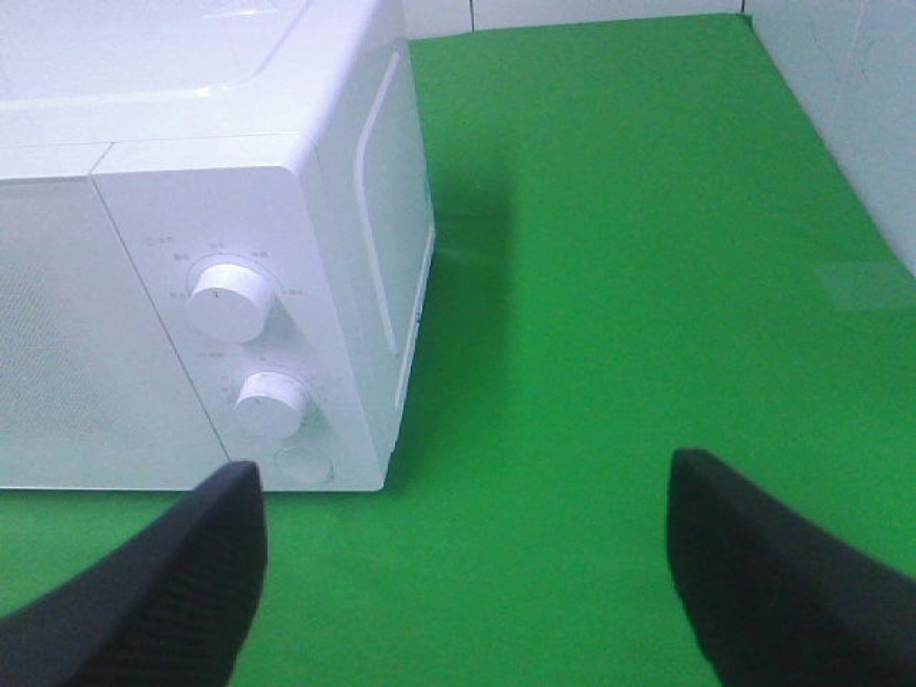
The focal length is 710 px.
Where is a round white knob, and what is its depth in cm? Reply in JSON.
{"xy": [231, 301], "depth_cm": 32.9}
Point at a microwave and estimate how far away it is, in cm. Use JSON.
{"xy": [218, 232], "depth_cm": 32.2}
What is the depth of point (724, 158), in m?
0.714
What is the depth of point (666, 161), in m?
0.718
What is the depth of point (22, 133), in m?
0.338
